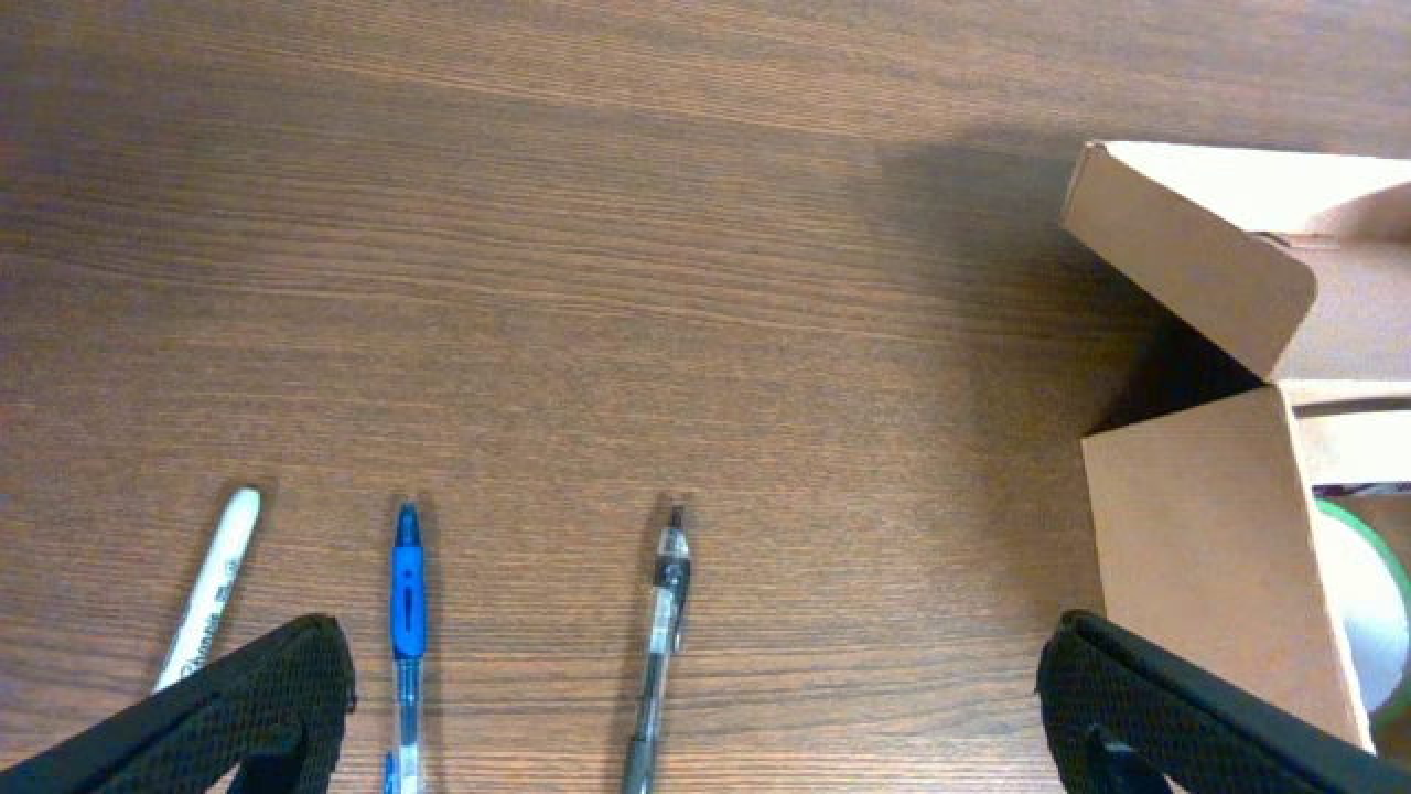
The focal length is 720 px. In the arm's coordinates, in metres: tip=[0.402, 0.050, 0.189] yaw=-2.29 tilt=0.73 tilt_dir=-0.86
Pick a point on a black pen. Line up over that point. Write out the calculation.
Black pen: at (664, 629)
Where the gripper would land: (641, 610)
Gap right in the image ~ 0.009 m
Gap up in the image ~ -0.007 m
Image right, in the arm's axes = (cos(yaw), sin(yaw)) = (cos(-2.29), sin(-2.29)) = (-0.659, -0.752)
Image up, in the arm's axes = (-sin(yaw), cos(yaw)) = (0.752, -0.659)
Move = gap right * image right + gap up * image up = 0.009 * (-0.659, -0.752) + (-0.007) * (0.752, -0.659) = (-0.011, -0.002) m
Goal = tip + move = (0.402, 0.050) + (-0.011, -0.002) = (0.391, 0.048) m
Length of the move = sqrt((-0.011)**2 + (-0.002)**2) = 0.011 m
Lined up to begin with (within 0.02 m)? 0.011 < 0.02, so yes
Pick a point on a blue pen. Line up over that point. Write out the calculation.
Blue pen: at (408, 642)
Where the gripper would land: (641, 610)
Gap right in the image ~ -0.085 m
Gap up in the image ~ -0.012 m
Image right, in the arm's axes = (cos(yaw), sin(yaw)) = (cos(-2.29), sin(-2.29)) = (-0.659, -0.752)
Image up, in the arm's axes = (-sin(yaw), cos(yaw)) = (0.752, -0.659)
Move = gap right * image right + gap up * image up = -0.085 * (-0.659, -0.752) + (-0.012) * (0.752, -0.659) = (0.047, 0.072) m
Goal = tip + move = (0.402, 0.050) + (0.047, 0.072) = (0.449, 0.122) m
Length of the move = sqrt(0.047**2 + 0.072**2) = 0.086 m
Lined up to begin with (within 0.02 m)? 0.086 >= 0.02, so no
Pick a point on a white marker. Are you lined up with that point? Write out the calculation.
White marker: at (210, 618)
Where the gripper would land: (641, 610)
Gap right in the image ~ -0.154 m
Gap up in the image ~ -0.005 m
Image right, in the arm's axes = (cos(yaw), sin(yaw)) = (cos(-2.29), sin(-2.29)) = (-0.659, -0.752)
Image up, in the arm's axes = (-sin(yaw), cos(yaw)) = (0.752, -0.659)
Move = gap right * image right + gap up * image up = -0.154 * (-0.659, -0.752) + (-0.005) * (0.752, -0.659) = (0.098, 0.119) m
Goal = tip + move = (0.402, 0.050) + (0.098, 0.119) = (0.500, 0.169) m
Length of the move = sqrt(0.098**2 + 0.119**2) = 0.154 m
Lined up (within 0.02 m)? 0.154 >= 0.02, so no
